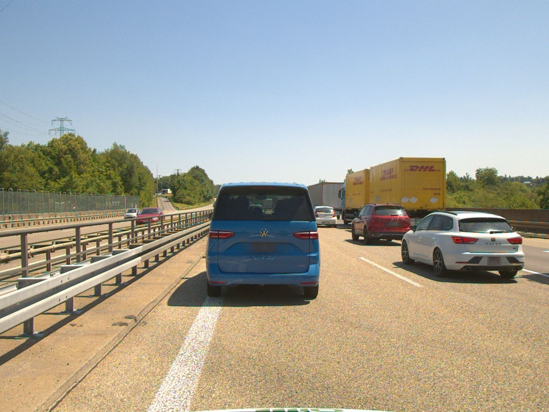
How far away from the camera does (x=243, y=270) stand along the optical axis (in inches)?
344

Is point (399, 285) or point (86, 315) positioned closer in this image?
point (86, 315)

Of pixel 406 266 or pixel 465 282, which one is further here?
pixel 406 266

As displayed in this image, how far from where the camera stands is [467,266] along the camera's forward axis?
11.7 metres

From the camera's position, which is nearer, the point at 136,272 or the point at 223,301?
the point at 223,301

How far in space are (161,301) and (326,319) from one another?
107 inches

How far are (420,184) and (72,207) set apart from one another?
5568cm

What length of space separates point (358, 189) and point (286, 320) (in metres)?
34.1

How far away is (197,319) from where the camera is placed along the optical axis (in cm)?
753

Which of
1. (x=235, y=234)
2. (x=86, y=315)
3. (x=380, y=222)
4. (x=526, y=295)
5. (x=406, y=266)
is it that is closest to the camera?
(x=86, y=315)

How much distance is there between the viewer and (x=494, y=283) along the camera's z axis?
1132 cm

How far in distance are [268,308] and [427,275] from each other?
220 inches

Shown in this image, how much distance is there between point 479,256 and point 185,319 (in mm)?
7053

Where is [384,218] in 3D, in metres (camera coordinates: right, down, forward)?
(4.42, 0.49, 22.27)

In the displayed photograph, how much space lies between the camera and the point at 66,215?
7082 centimetres

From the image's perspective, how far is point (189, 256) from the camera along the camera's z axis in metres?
15.6

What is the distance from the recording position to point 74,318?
706cm

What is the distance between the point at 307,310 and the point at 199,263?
6846 mm

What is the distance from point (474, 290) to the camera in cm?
1036

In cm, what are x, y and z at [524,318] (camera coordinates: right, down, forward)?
(348, 149, 776)

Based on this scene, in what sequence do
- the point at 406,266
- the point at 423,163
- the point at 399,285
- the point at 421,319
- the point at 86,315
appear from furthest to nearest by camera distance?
the point at 423,163, the point at 406,266, the point at 399,285, the point at 421,319, the point at 86,315

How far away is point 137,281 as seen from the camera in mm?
10536

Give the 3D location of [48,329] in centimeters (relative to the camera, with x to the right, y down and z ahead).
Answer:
(-256, 133, 626)
